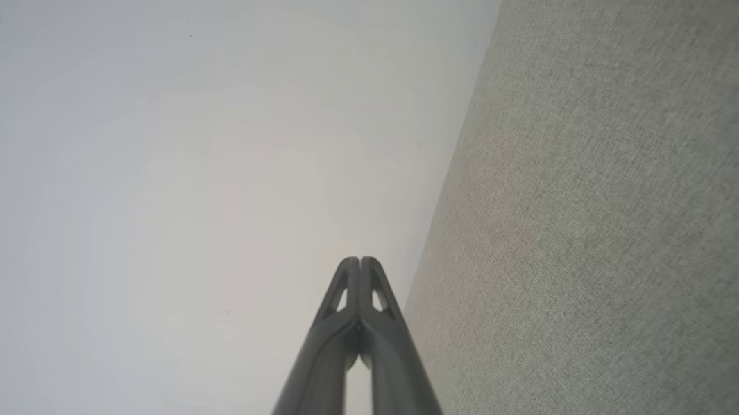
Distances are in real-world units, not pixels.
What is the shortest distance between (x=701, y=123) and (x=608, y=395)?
0.420ft

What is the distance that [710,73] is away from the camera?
13.1cm

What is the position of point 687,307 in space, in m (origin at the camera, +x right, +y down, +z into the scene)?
(0.125, 0.039, 0.133)

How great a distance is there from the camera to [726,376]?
0.385ft

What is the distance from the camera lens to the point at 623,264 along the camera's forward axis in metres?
0.162

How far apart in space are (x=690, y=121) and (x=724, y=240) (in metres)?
0.049

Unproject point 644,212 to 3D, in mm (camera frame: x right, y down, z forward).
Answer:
(123, 2, 154)

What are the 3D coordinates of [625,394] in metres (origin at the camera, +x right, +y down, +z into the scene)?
(0.116, 0.085, 0.154)

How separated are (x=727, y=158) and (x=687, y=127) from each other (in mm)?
21

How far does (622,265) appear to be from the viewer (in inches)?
6.41

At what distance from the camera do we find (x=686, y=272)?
0.440 ft

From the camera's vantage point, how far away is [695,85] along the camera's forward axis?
0.447 ft

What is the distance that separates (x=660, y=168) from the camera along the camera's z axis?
0.149 meters

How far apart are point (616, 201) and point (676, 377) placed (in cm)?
7.9

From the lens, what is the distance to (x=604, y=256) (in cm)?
17.3

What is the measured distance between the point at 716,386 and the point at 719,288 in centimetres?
3.5

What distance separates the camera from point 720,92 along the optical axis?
12.7 cm

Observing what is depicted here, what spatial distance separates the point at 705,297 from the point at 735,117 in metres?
0.067
